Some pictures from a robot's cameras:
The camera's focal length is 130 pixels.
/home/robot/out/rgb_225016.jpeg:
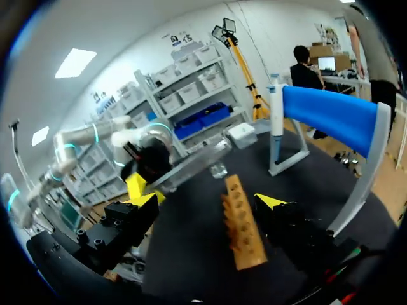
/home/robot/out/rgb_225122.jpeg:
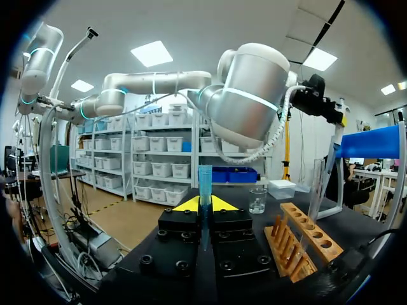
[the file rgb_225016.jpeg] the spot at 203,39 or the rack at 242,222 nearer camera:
The rack at 242,222
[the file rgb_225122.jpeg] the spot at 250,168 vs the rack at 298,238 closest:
The rack at 298,238
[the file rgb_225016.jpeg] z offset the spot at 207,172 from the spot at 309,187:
0.314 metres
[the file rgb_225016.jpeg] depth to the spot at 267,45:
1.833 metres
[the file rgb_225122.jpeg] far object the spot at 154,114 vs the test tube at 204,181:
The spot at 154,114
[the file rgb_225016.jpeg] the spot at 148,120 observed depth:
1.921 metres
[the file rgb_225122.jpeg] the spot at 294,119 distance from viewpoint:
2.228 metres
